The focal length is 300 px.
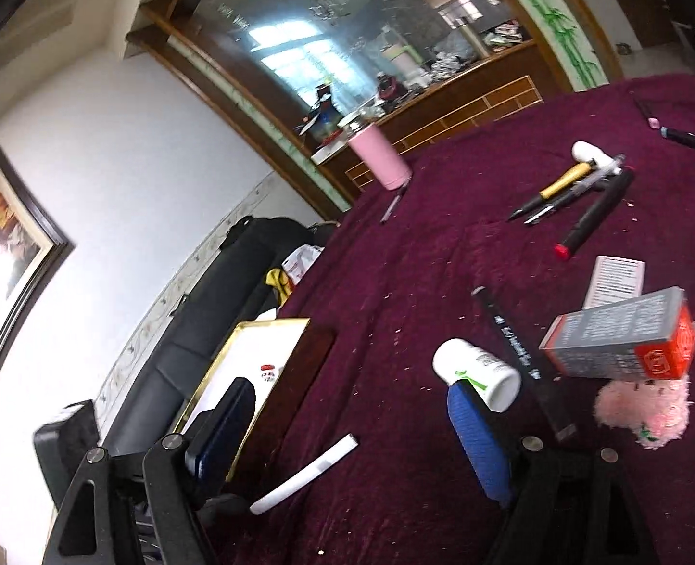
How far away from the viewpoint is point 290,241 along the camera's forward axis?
1538 millimetres

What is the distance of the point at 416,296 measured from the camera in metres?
0.306

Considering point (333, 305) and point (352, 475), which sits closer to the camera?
point (352, 475)

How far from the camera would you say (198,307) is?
123.3cm

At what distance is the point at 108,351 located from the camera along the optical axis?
1044 millimetres

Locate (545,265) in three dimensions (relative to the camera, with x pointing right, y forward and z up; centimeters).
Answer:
(16.6, 20.8, 1.7)

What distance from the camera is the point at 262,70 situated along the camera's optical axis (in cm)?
129.3

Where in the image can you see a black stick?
(518, 349)

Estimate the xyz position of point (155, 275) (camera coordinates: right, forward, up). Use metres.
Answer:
(-0.984, 1.280, 0.051)

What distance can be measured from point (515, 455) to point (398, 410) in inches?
6.50

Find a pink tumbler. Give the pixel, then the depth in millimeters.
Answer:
(381, 160), 556 millimeters

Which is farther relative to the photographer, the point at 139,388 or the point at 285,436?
the point at 139,388

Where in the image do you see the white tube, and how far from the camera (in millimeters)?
(306, 473), 211 millimeters

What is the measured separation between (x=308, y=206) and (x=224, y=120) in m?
0.809

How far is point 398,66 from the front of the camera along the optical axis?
1040 millimetres

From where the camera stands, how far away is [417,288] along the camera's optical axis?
0.315 m

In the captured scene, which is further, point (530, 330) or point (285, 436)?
point (285, 436)

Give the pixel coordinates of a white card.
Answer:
[614,277]

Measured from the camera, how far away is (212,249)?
150.8 cm

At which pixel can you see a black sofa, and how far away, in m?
(200,316), 1.207 m

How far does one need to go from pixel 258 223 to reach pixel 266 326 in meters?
1.214

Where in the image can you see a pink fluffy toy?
(643, 417)

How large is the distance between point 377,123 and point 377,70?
317 mm
